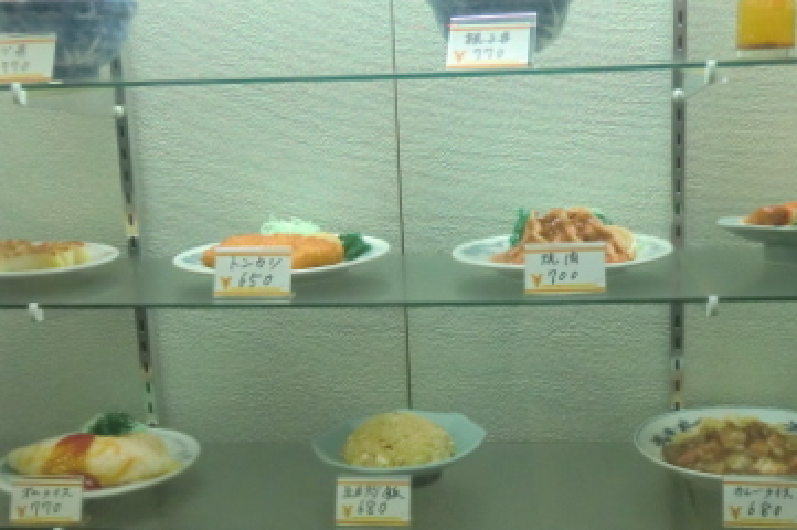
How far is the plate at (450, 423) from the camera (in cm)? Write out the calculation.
Endpoints: (312, 443), (482, 443)
Physical span ≈ 18.1 cm
Span in the image = 482 - 312 = 170 px
Focal length ≈ 1060 px
Depth = focal length * physical span / span in the image = 1060 * 18.1 / 170 = 112.9 cm
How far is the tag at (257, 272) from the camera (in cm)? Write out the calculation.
Endpoints: (213, 272), (292, 272)
Physical span ≈ 7.4 cm
Span in the image = 292 - 213 = 79 px
Depth = focal length * physical span / span in the image = 1060 * 7.4 / 79 = 99.3 cm
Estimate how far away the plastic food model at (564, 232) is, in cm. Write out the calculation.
Endpoints: (494, 255), (635, 255)
Physical span ≈ 14.0 cm
Span in the image = 635 - 494 = 141 px
Depth = focal length * physical span / span in the image = 1060 * 14.0 / 141 = 105.2 cm
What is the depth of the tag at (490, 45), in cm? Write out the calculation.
Endpoints: (447, 43), (534, 41)
Physical span ≈ 7.5 cm
Span in the image = sqrt((534 - 447)^2 + (43 - 41)^2) = 87 px
Depth = focal length * physical span / span in the image = 1060 * 7.5 / 87 = 91.4 cm
